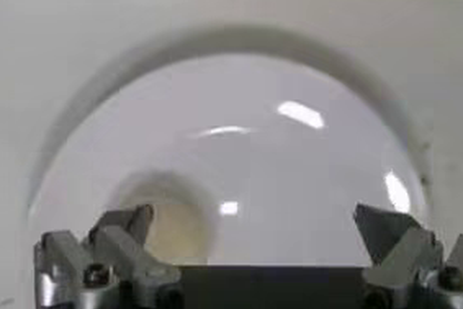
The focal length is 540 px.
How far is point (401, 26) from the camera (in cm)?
43.0
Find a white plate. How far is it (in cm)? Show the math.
Pixel: (241, 126)
Endpoints: (54, 159), (409, 159)
Apparent size = 409 - 54 = 355 px
Actual size ≈ 26.1 cm
Depth = focal length · actual size / apparent size = 540 · 26.1 / 355 = 39.7 cm
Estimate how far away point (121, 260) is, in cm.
16.3
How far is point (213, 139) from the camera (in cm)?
40.1
